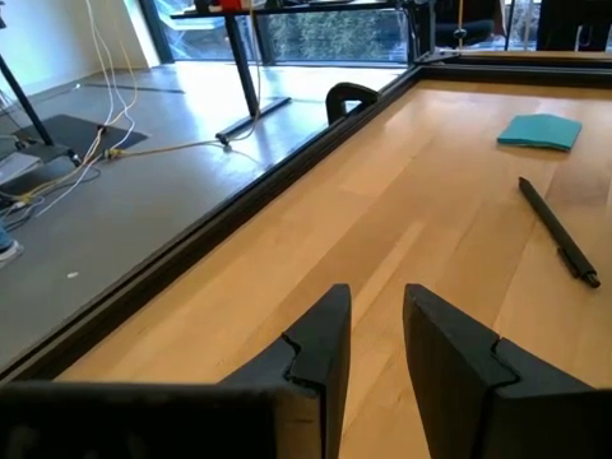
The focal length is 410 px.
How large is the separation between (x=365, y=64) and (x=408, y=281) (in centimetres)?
352.4

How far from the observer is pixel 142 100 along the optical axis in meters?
3.990

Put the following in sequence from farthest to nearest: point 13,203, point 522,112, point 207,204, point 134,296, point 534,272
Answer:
point 13,203
point 207,204
point 522,112
point 134,296
point 534,272

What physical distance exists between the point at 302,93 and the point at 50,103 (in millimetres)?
2537

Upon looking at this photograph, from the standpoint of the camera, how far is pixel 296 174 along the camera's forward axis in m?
0.462

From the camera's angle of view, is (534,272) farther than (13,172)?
No

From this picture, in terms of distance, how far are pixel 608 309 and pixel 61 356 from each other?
0.361 m

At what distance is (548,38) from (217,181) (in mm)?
1866

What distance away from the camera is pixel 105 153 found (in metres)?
3.025

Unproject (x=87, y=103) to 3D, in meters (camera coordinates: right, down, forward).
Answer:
(-2.061, -1.190, 4.082)

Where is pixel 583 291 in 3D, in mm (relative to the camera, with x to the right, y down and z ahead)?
(187, 42, 262)

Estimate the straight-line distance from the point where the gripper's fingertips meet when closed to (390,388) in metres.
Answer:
0.147

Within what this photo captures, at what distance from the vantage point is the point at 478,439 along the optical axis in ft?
0.194

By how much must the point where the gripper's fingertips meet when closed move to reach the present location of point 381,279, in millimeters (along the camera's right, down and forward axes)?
(38, 18, 200)

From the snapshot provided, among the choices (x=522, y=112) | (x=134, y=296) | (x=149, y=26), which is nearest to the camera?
(x=134, y=296)

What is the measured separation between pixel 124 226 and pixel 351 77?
2.187 m

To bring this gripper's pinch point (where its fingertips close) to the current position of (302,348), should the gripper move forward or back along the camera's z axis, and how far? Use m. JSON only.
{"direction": "back", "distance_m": 0.039}

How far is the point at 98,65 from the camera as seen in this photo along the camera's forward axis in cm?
452.0

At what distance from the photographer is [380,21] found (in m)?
3.220

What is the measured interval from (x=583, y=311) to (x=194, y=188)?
7.473 feet

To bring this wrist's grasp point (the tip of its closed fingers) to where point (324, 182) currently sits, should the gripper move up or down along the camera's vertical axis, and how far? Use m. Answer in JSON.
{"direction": "up", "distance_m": 0.070}

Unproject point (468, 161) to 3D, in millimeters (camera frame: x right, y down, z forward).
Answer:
(175, -73, 430)

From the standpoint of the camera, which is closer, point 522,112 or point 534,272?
point 534,272

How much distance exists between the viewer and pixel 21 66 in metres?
3.945

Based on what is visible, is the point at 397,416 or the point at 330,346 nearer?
the point at 330,346

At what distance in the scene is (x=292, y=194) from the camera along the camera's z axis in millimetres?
436

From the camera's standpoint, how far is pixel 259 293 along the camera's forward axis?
1.048 ft
